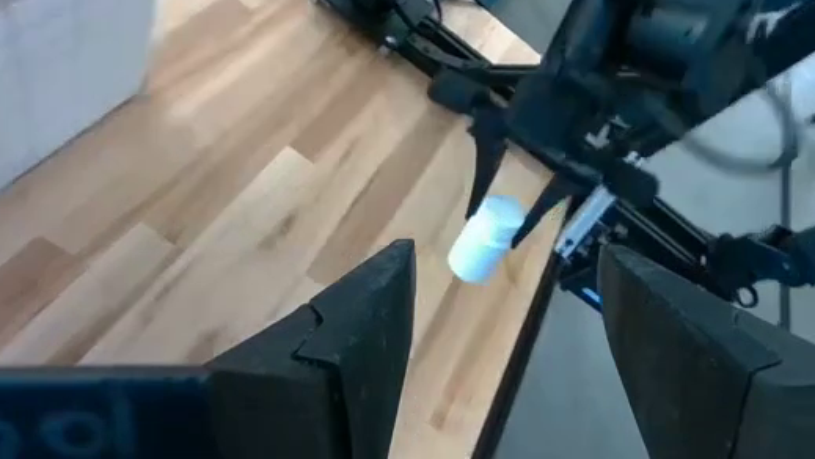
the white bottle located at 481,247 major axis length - 8.3 cm
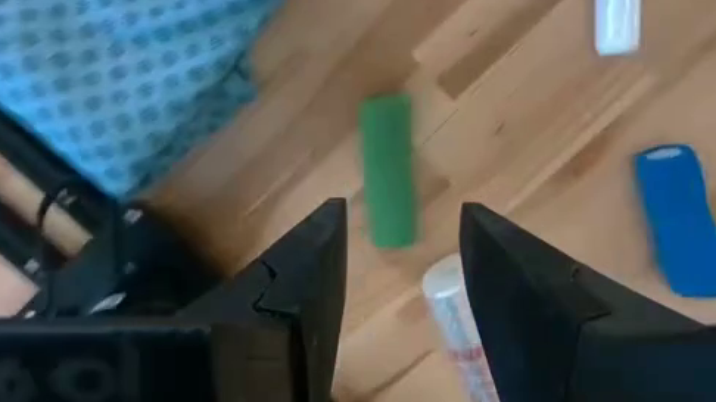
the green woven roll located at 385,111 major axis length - 10.3 cm
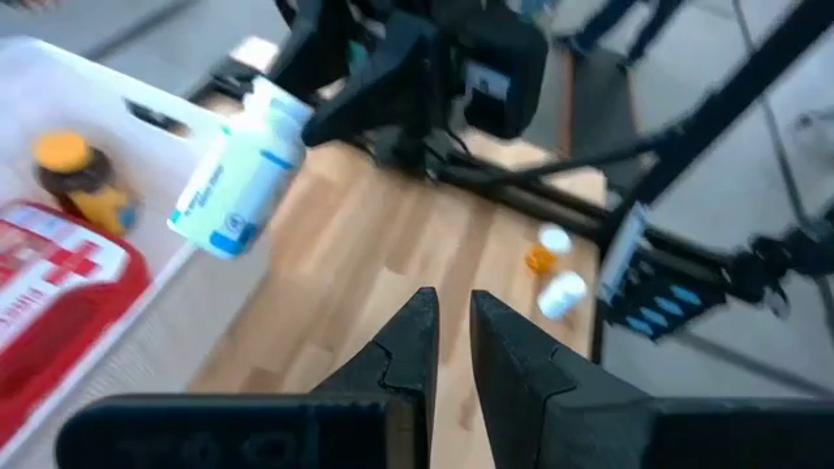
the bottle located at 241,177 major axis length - 8.5 cm
